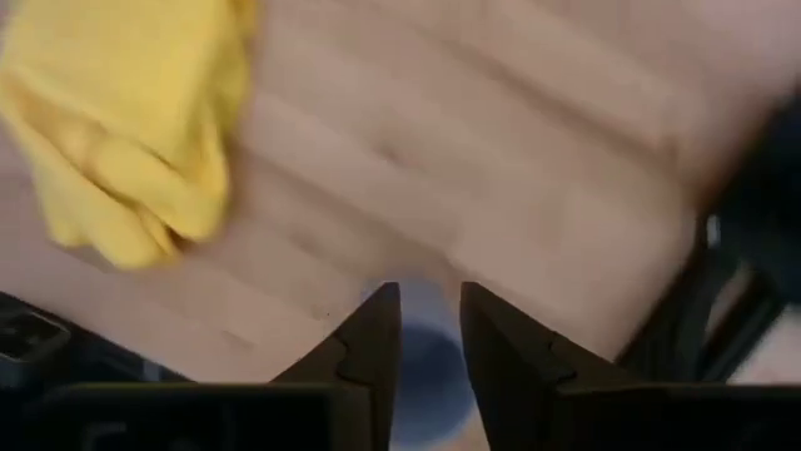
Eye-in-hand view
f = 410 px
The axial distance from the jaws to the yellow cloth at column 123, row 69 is 0.18 m.
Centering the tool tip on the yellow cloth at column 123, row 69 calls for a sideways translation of 0.18 m left.
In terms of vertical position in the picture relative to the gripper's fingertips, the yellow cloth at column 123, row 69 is further up.
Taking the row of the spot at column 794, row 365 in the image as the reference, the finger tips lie above it.
